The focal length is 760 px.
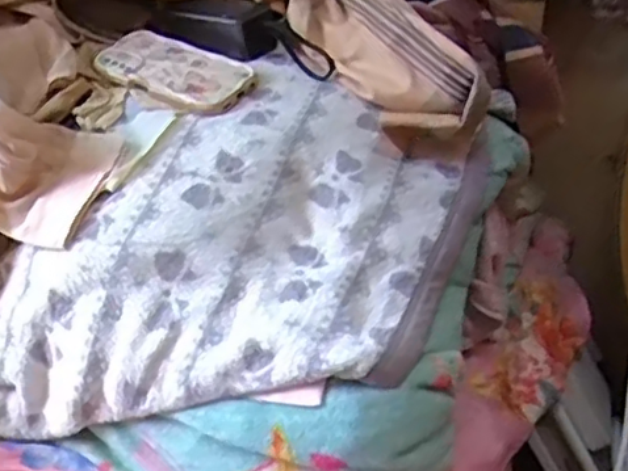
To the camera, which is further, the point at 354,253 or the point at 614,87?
the point at 614,87

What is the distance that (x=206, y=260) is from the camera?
2.083 feet

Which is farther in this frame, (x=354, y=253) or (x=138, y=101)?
(x=138, y=101)

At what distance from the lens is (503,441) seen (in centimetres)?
74.4

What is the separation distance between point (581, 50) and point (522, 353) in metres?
0.529

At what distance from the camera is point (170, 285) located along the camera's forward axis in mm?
626

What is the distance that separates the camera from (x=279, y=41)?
0.822 meters

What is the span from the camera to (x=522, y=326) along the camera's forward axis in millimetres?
899

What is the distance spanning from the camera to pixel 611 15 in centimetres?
108.8

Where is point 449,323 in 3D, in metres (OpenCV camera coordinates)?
(0.115, 0.075, 0.650)

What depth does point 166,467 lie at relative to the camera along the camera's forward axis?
62.0cm

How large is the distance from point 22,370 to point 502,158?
1.650 ft

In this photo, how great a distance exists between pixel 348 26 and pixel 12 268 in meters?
0.412

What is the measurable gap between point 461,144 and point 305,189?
17.0 cm

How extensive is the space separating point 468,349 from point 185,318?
0.330 meters

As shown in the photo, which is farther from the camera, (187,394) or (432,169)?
(432,169)

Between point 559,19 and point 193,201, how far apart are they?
71.0cm

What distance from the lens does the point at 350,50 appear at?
2.580 ft

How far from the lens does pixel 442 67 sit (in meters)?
0.724

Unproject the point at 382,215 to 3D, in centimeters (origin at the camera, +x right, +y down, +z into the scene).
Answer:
(6.1, -1.7, 67.6)

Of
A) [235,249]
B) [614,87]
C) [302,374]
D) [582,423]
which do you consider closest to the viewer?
[302,374]

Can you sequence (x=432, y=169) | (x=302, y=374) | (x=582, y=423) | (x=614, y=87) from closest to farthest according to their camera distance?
(x=302, y=374) < (x=432, y=169) < (x=582, y=423) < (x=614, y=87)

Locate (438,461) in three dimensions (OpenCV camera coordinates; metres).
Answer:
(0.098, 0.178, 0.603)
